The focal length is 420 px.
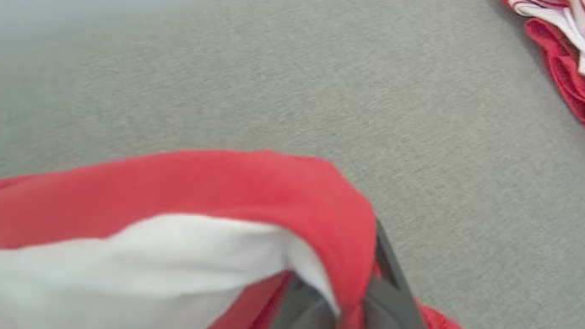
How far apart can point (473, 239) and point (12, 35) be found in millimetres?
459

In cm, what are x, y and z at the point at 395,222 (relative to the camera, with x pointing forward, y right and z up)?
(24.5, 6.2, -3.5)

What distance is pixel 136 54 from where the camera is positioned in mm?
301

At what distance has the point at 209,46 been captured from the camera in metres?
0.310

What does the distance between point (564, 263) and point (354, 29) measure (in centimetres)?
23.2

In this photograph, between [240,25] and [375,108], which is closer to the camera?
[375,108]

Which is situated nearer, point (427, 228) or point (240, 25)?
point (427, 228)

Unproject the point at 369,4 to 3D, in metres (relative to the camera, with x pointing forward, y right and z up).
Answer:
(0.357, 0.066, 0.138)

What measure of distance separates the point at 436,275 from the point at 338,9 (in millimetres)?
231

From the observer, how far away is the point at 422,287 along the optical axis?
0.228 m

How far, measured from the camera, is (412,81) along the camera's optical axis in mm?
309

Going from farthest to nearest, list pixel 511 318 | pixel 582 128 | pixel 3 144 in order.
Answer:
pixel 582 128, pixel 3 144, pixel 511 318

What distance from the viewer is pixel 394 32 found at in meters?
0.339

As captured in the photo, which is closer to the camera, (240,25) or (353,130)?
(353,130)

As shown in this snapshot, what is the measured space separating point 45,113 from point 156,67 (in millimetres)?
73

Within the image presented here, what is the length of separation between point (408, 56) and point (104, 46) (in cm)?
22.2

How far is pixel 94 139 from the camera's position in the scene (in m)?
0.255

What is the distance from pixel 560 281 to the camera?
0.244 meters

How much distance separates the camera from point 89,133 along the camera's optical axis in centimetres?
25.7

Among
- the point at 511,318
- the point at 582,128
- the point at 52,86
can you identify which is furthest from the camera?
the point at 582,128

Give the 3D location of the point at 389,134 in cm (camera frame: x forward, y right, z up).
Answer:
(27.8, 6.6, 2.1)

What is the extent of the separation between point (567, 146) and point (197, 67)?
282 millimetres

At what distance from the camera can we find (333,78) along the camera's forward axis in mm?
301
